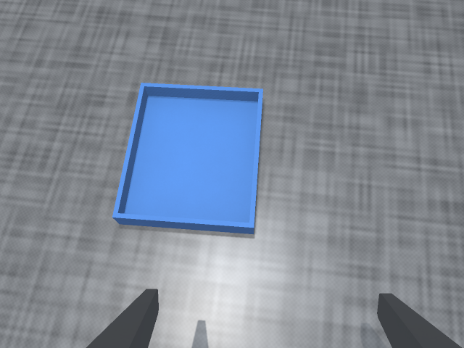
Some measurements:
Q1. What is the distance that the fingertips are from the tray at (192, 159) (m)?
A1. roughly 0.13 m

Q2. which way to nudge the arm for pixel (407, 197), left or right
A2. right

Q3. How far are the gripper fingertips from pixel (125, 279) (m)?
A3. roughly 0.11 m

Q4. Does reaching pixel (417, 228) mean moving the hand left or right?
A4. right

